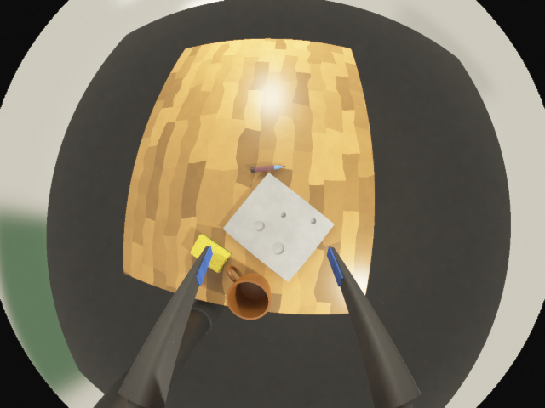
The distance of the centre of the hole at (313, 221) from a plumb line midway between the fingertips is 3.8 in.
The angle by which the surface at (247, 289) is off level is 1°.
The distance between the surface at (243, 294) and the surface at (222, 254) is 4.7 in.
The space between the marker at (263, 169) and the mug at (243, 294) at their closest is 9.2 in.
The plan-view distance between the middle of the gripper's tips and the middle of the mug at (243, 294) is 5.8 in.
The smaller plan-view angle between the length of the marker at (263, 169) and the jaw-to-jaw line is 6°.
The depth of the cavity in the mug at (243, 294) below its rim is 3.4 in.
